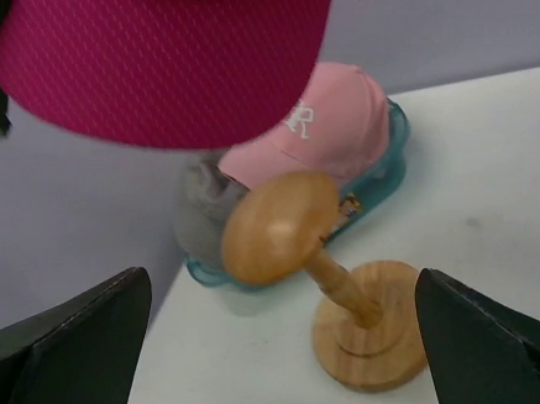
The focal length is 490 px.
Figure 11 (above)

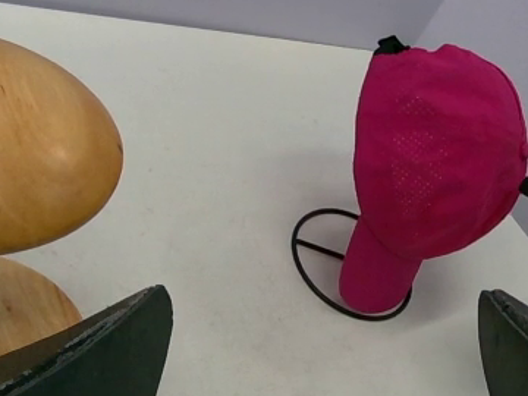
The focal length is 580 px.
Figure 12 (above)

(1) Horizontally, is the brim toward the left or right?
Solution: Right.
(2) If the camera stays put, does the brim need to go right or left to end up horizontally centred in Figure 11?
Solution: Right.
